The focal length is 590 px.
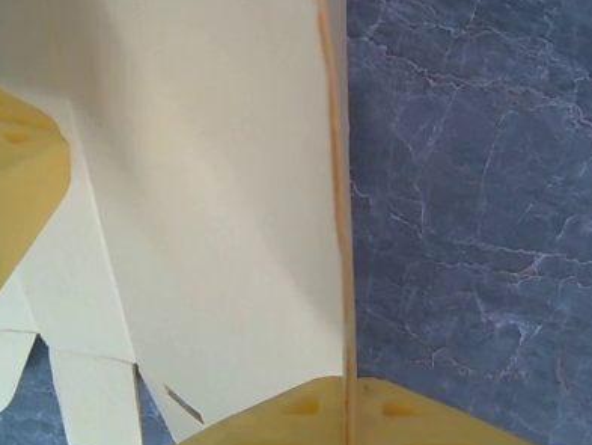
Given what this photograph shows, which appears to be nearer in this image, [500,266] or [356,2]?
[356,2]

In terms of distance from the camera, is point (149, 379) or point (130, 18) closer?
point (130, 18)

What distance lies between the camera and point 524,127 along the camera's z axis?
0.722ft

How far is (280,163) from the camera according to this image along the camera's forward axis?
0.641 feet

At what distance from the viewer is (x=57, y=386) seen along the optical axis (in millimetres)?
252

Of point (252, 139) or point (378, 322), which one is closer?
point (252, 139)

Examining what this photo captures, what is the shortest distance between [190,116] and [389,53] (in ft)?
0.250

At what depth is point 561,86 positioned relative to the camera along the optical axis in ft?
0.705

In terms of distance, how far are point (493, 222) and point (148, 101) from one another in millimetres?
138

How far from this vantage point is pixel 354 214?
0.231 metres

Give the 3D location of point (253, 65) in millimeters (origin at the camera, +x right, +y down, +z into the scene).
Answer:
(-13, -50, 187)

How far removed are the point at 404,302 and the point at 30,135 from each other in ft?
0.522

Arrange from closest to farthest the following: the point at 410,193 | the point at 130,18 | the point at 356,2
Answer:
the point at 130,18 < the point at 356,2 < the point at 410,193

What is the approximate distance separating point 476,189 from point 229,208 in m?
0.097

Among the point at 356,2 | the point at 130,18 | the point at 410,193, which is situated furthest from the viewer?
the point at 410,193

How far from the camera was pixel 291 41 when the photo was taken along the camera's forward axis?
184 millimetres

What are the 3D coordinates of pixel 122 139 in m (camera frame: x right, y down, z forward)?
(-0.058, -0.028, 0.203)

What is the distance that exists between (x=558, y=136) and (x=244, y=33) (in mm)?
127

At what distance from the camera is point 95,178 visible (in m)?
0.216

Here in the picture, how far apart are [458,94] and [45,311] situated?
0.180m

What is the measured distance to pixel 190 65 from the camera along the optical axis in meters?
0.188

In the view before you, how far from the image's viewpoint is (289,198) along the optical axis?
0.198 metres

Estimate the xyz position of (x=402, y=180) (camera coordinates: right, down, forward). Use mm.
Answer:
(42, -16, 227)
